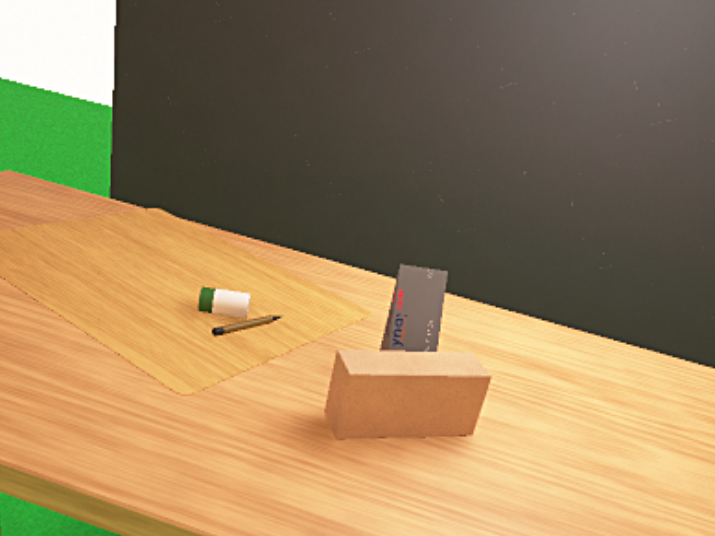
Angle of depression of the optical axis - 21°
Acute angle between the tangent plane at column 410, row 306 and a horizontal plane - 64°
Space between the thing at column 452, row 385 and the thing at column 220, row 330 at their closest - 148 millimetres
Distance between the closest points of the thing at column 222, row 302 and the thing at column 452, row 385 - 166 millimetres
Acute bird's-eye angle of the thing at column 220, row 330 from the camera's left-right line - 45°
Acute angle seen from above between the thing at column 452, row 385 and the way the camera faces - 69°
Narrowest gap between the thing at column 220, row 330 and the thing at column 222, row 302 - 8 millimetres
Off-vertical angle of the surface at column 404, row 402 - 0°
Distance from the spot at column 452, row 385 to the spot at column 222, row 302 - 265 millimetres
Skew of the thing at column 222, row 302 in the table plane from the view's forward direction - 83°
